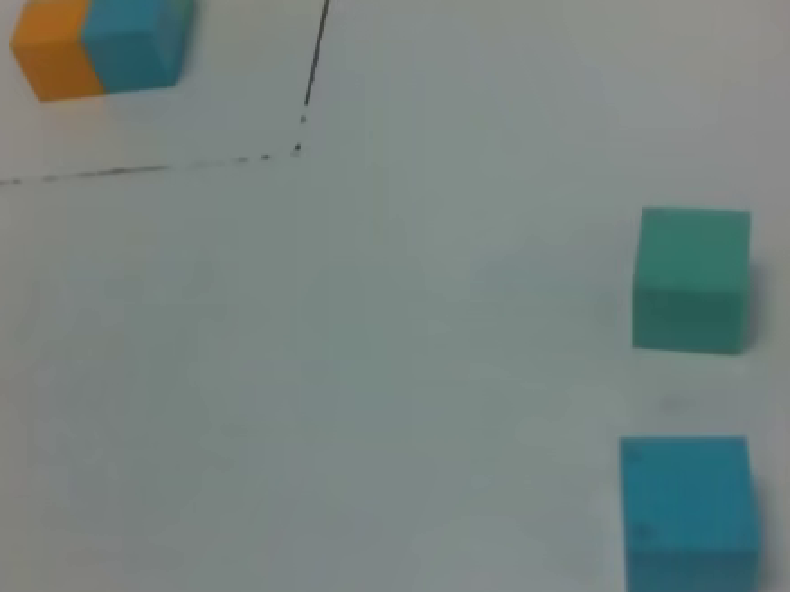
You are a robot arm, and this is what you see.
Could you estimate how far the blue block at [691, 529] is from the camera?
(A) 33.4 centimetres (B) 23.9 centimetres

(A) 33.4 centimetres

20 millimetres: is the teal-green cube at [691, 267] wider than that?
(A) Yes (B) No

(A) Yes

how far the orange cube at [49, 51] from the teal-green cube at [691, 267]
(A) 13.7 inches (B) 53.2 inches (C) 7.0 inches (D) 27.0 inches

(A) 13.7 inches

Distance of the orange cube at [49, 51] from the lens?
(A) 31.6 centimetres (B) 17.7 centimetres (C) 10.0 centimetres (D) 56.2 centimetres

(D) 56.2 centimetres

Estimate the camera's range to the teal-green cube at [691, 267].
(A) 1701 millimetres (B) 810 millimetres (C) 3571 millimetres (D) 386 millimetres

(D) 386 millimetres

